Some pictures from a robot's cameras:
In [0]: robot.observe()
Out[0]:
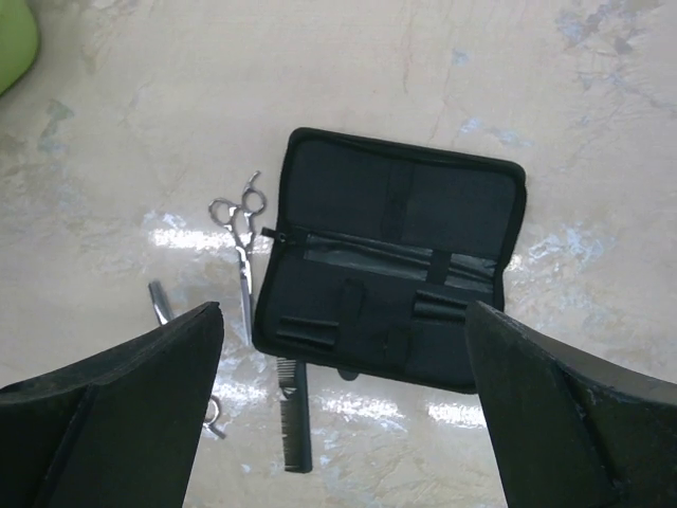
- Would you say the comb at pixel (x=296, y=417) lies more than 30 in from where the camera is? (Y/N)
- N
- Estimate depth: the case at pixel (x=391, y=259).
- about 15.3 in
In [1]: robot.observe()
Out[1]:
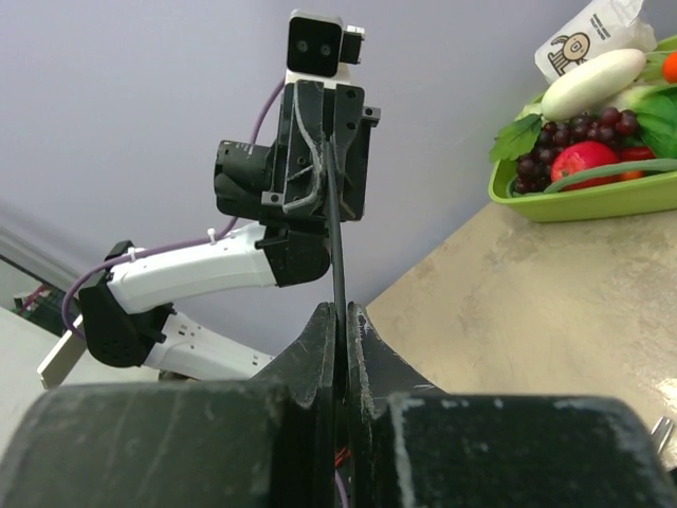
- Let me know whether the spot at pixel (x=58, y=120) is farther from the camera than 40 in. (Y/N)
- N
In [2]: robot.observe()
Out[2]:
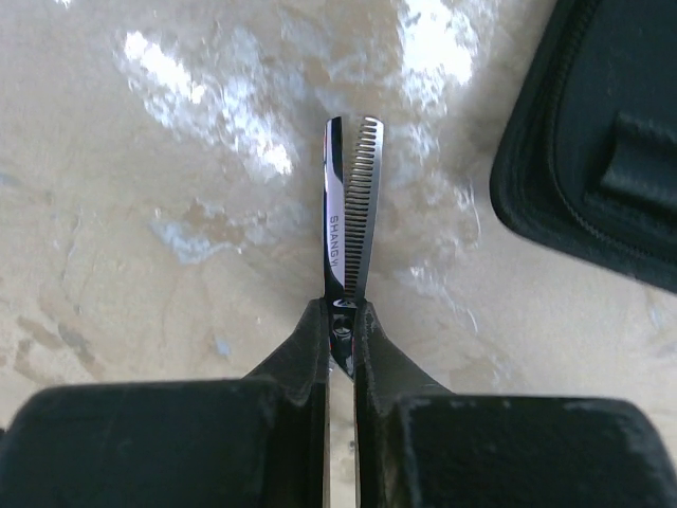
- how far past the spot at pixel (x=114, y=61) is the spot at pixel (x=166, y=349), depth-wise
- about 1.9 in
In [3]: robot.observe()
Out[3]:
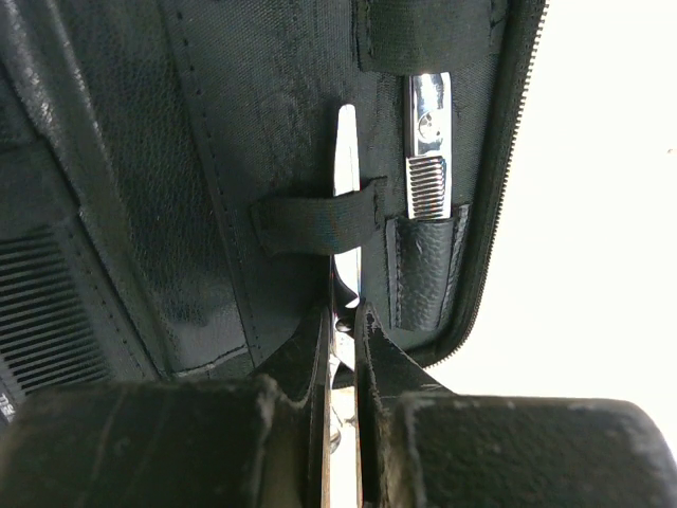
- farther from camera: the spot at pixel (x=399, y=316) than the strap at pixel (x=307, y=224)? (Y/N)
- Y
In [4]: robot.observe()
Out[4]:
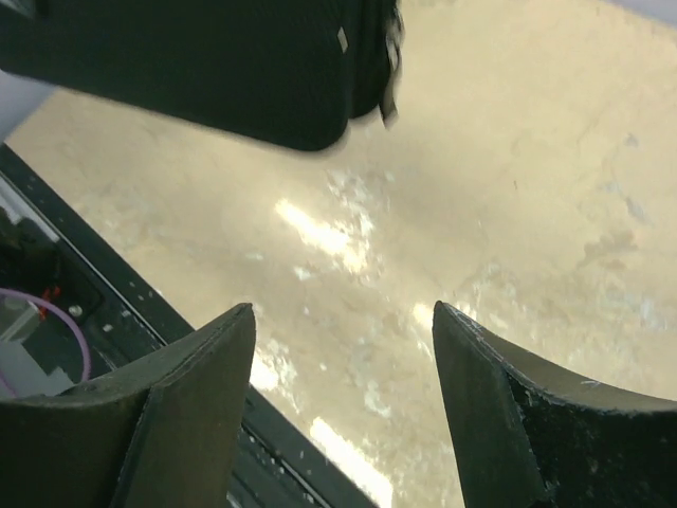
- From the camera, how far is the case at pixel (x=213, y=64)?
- about 6.0 in
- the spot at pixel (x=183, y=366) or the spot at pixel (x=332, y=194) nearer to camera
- the spot at pixel (x=183, y=366)
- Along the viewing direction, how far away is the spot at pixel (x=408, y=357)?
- about 18.7 in
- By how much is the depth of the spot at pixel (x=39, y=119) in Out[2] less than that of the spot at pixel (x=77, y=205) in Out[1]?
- 23.0 in
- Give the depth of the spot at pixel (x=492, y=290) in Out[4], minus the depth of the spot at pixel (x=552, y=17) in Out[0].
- 3.2 in
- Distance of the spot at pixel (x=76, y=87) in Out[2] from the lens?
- about 4.9 in
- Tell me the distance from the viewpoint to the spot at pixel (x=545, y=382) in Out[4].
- about 3.0 in
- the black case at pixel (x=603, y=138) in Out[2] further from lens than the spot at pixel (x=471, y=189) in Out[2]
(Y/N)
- N
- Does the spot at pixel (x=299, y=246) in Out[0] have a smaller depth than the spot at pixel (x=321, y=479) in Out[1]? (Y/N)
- N
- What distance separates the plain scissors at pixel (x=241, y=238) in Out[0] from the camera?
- about 16.2 in
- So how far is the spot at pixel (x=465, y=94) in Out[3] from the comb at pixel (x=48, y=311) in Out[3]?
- about 5.1 in
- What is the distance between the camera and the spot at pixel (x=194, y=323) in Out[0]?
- about 4.8 in
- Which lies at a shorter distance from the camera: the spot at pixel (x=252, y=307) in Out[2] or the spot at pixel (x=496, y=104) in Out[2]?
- the spot at pixel (x=496, y=104) in Out[2]
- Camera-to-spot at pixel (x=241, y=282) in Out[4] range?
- about 21.0 in
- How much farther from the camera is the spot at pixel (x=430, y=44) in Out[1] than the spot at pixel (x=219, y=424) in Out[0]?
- 10.2 in
